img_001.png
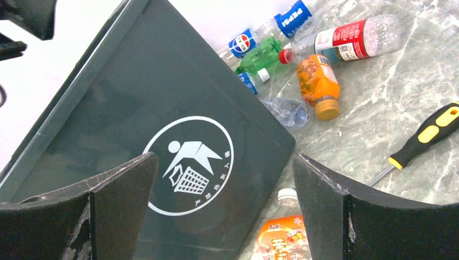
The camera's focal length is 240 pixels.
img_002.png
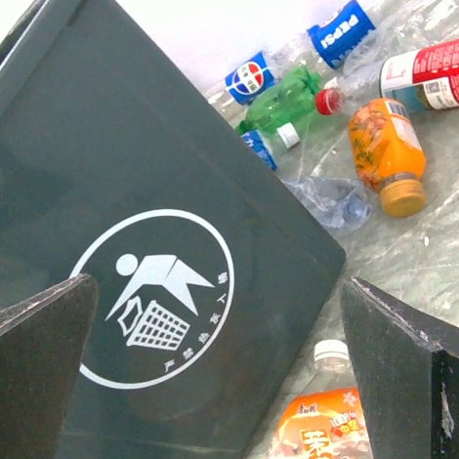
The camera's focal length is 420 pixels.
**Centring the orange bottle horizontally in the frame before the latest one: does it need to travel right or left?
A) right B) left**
B

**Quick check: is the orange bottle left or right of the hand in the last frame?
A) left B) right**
B

